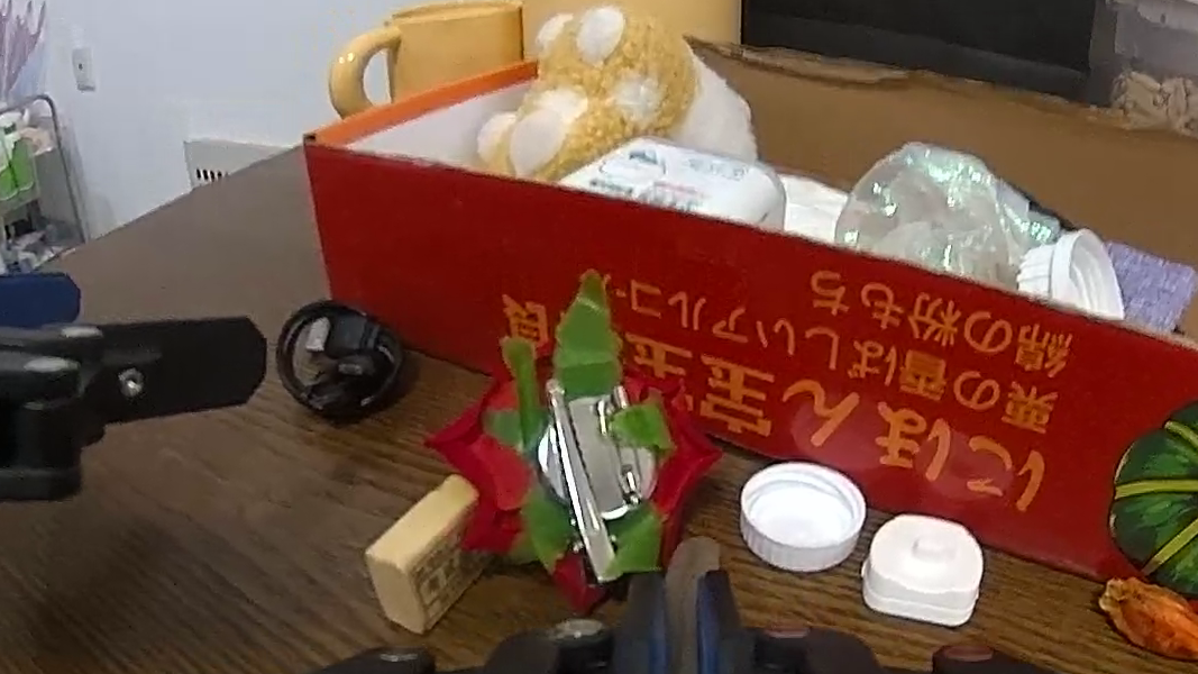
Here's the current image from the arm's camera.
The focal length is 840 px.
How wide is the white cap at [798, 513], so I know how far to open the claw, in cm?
2.9
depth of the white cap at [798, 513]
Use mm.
195
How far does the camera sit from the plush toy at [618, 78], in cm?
29.5
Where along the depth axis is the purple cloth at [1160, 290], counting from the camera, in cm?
24.0
